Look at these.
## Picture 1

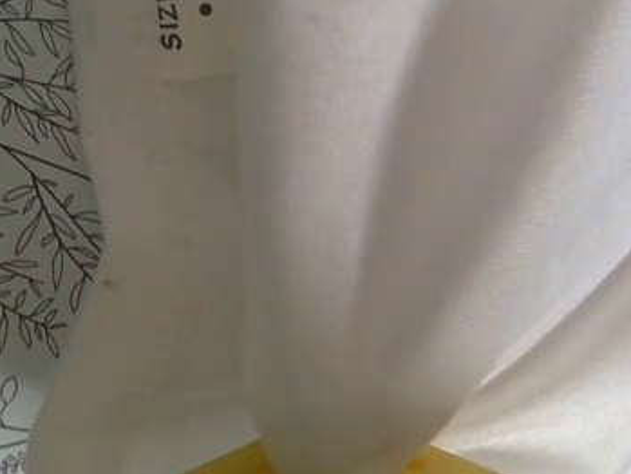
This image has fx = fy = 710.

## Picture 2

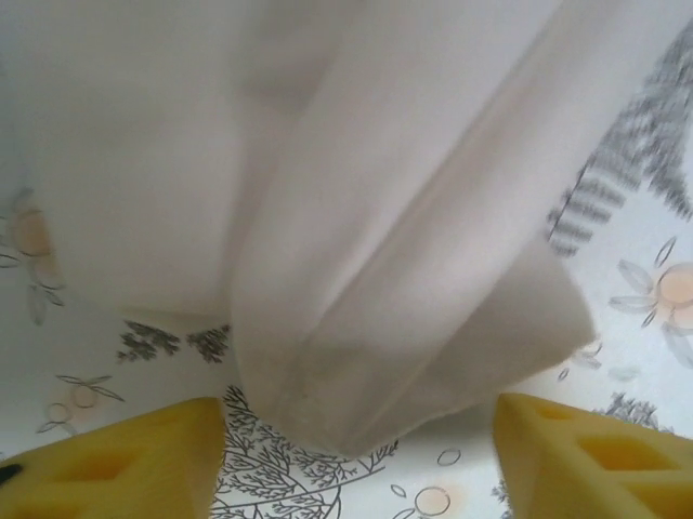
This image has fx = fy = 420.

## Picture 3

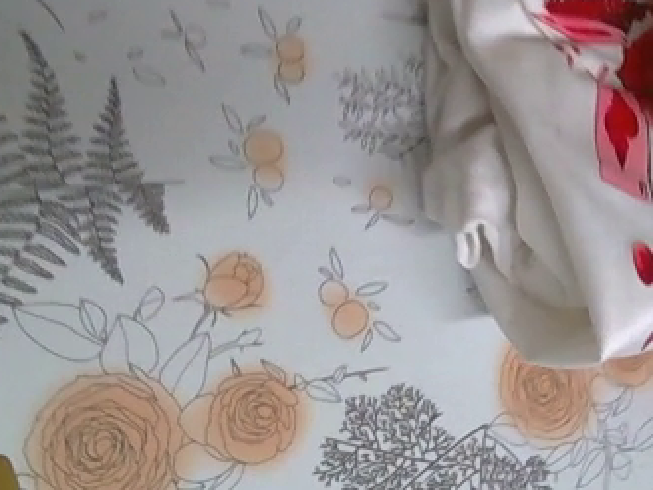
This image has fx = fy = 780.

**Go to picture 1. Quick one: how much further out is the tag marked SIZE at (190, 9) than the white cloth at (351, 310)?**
around 1.2in

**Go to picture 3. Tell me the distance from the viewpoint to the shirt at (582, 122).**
around 9.3in

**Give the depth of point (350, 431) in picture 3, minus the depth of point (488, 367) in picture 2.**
6.0in

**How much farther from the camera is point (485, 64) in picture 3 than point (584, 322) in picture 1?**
4.0in

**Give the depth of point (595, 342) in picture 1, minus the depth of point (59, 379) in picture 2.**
1.3in

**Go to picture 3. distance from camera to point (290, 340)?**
around 9.5in

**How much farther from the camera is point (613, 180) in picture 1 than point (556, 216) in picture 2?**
1.8in

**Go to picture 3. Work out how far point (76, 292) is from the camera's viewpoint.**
around 8.7in

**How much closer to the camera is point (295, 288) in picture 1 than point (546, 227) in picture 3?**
5.2in

